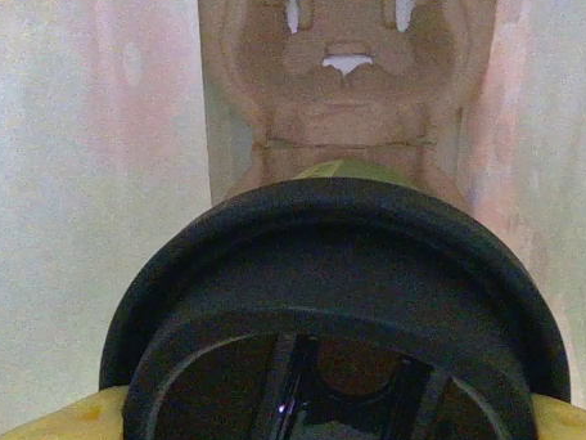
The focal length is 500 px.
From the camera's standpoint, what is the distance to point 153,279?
86 mm

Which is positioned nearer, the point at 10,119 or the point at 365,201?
the point at 365,201

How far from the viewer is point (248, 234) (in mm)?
83

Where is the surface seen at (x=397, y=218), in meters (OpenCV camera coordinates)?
(0.017, 0.000, 0.080)

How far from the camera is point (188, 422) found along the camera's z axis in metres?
0.078

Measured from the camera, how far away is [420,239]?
0.267ft

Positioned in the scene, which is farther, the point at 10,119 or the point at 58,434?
the point at 10,119

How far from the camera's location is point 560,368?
3.36 inches

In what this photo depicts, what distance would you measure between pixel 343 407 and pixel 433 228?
0.033m

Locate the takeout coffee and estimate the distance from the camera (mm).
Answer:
(334, 380), 81 mm

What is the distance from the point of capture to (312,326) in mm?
66

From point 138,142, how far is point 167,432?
161mm

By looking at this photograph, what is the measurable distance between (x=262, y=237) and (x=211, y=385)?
0.024 metres

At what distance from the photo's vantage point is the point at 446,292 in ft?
0.245

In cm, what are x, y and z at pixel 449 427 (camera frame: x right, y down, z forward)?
(2.4, 3.2, 7.4)

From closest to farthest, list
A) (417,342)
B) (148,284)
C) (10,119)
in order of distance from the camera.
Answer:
(417,342) < (148,284) < (10,119)

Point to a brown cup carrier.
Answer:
(347, 45)

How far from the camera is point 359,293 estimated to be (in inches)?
2.71
